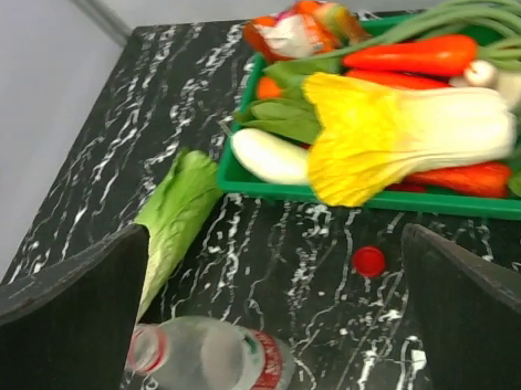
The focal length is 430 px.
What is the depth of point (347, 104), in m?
0.39
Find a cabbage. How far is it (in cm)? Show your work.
Location: (183, 200)
Edges: (138, 215), (188, 246)
Size in pixels = √((188 - 138)² + (246 - 215)²) = 59 px
Actual size ≈ 7.5 cm
Distance from the camera = focal length · actual size / size in pixels = 430 · 7.5 / 59 = 54.7 cm
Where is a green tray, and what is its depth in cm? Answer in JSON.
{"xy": [235, 178], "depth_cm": 55.2}
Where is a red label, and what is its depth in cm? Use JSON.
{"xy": [269, 379], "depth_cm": 40.6}
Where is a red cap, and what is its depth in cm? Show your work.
Location: (370, 261)
Edges: (362, 248), (376, 276)
Size in pixels = √((376 - 362)² + (276 - 248)²) = 31 px
Actual size ≈ 3.3 cm
Distance from the camera = focal length · actual size / size in pixels = 430 · 3.3 / 31 = 45.8 cm
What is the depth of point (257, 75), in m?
0.60
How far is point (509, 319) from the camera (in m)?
0.08
